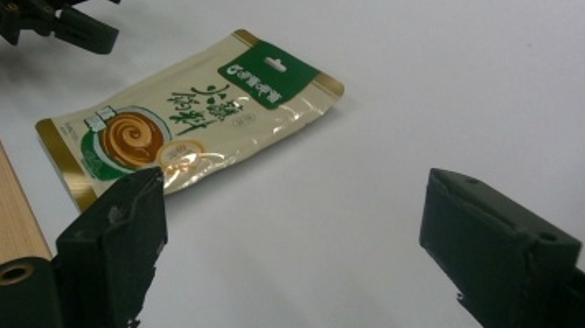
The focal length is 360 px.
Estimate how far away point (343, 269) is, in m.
0.184
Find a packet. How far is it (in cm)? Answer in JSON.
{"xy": [231, 99], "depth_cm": 26.3}
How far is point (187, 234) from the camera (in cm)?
20.1
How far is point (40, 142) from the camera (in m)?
0.254
